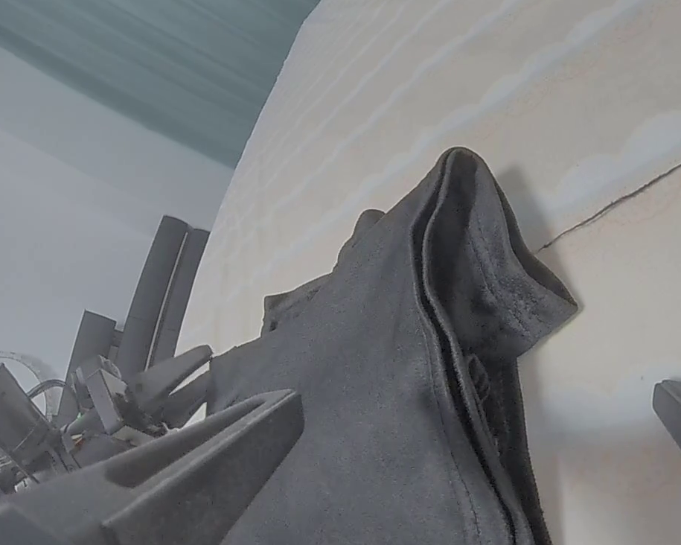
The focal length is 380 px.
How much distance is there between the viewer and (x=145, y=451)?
7.2 cm

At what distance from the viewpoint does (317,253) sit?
0.995ft

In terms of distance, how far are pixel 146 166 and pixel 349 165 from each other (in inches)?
89.65

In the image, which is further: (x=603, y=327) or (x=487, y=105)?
(x=487, y=105)

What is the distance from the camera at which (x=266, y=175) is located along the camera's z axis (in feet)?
1.909

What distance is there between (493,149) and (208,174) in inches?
97.24

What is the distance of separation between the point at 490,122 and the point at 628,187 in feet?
0.293

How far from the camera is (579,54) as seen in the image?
126 millimetres

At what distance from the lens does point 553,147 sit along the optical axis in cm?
12.9

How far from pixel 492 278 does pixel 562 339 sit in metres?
0.030

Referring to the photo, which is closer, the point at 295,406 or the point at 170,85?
the point at 295,406

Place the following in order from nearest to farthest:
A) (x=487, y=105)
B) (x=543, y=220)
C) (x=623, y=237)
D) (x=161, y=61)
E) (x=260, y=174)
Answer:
(x=623, y=237) → (x=543, y=220) → (x=487, y=105) → (x=260, y=174) → (x=161, y=61)

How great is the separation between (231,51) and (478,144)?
76.58 inches

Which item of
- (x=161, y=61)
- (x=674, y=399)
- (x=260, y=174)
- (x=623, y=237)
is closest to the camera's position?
(x=674, y=399)

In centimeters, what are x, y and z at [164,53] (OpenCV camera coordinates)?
(-95.7, -103.1, 177.6)

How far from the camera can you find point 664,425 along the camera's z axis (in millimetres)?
72

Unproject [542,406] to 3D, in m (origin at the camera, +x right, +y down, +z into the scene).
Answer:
(0.059, 0.043, 0.106)

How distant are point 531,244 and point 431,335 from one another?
49 millimetres

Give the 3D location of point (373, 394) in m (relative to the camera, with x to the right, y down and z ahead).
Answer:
(0.012, 0.049, 0.156)

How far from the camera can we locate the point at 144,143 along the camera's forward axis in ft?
7.270

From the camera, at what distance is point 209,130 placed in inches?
87.83

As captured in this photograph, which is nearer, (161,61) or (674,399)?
(674,399)

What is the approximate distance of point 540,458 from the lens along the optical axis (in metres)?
0.101
